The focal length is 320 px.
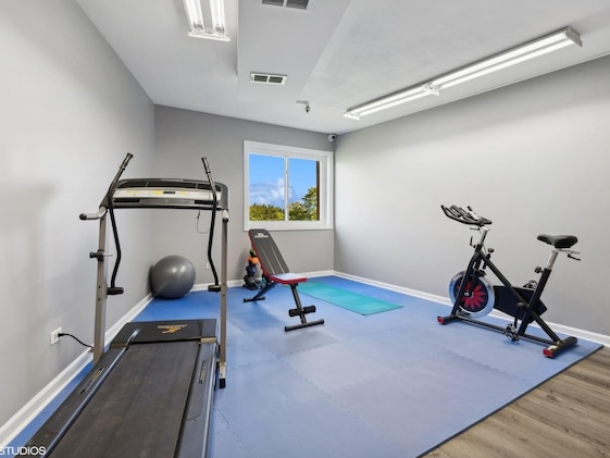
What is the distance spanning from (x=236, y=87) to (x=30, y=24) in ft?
8.45

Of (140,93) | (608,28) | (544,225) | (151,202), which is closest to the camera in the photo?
(151,202)

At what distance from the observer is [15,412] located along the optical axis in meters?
1.83

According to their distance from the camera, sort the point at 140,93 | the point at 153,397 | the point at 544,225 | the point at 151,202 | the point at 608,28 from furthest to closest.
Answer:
the point at 140,93 → the point at 544,225 → the point at 608,28 → the point at 151,202 → the point at 153,397

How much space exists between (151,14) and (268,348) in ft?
10.4

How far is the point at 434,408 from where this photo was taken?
2.17 m

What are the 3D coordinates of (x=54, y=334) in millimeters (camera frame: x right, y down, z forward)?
(-1753, 739, 2263)

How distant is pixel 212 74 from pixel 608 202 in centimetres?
455

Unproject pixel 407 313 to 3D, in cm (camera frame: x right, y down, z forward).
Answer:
(134, 111, 425)

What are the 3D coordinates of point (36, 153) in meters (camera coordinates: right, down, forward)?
(-1.71, -0.48, 2.05)

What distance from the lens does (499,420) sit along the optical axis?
205cm

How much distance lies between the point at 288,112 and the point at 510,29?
3.26m

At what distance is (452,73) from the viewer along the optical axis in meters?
3.69

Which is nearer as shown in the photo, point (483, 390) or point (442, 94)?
point (483, 390)

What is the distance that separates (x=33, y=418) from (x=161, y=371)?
0.76m

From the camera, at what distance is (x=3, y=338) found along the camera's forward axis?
1756mm

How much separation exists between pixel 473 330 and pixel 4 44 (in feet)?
15.0

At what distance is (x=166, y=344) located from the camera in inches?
99.6

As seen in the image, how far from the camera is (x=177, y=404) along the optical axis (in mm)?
1732

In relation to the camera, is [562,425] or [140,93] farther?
[140,93]

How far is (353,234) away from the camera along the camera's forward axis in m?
6.43

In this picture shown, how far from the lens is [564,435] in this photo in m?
1.91

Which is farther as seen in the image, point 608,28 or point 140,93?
point 140,93
